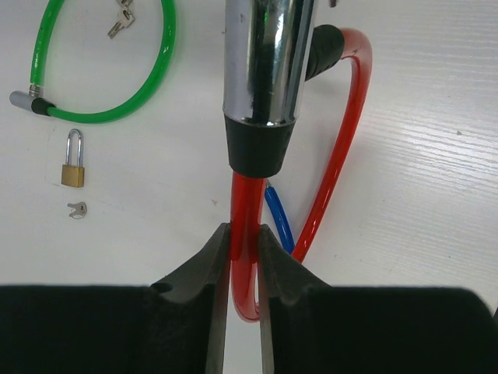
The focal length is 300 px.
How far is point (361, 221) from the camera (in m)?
0.274
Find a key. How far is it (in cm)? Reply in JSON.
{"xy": [125, 15], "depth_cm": 33.5}
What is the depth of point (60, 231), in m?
0.416
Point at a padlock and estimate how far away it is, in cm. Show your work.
Pixel: (73, 174)
Edges: (72, 186), (76, 129)
Apparent size = √((76 - 72)² + (186 - 129)²) = 57 px
Real size ≈ 7.3 cm
Depth = focal length · real size / apparent size = 300 · 7.3 / 57 = 38.4 cm
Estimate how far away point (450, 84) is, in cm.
23.8
